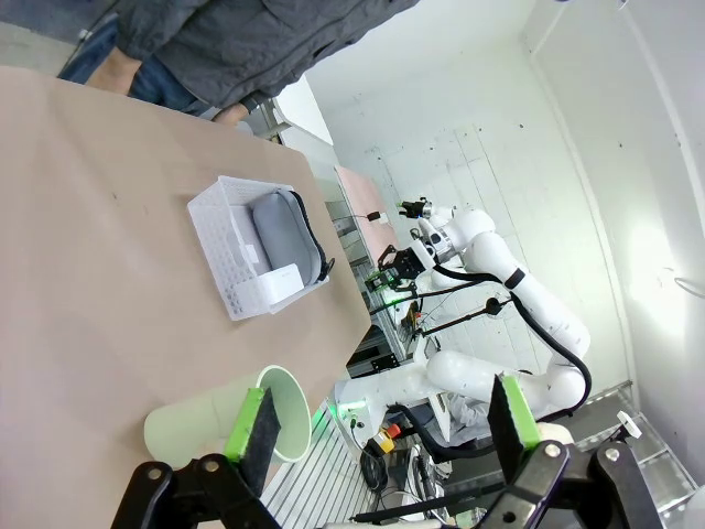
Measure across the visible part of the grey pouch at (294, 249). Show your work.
True size ~ 18.7 cm
Edge pixels: (267, 195), (312, 283)
Size in the image = sqrt((312 - 267)**2 + (283 - 195)**2) = 99 px
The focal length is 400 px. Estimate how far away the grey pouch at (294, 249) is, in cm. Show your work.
Depth = focal length * true size / size in the image = 400 * 18.7 / 99 = 75.6 cm
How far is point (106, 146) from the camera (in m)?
0.428
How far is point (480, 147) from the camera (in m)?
3.072
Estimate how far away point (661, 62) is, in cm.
126.4
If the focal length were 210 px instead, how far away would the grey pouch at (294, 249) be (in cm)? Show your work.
Depth = focal length * true size / size in the image = 210 * 18.7 / 99 = 39.7 cm
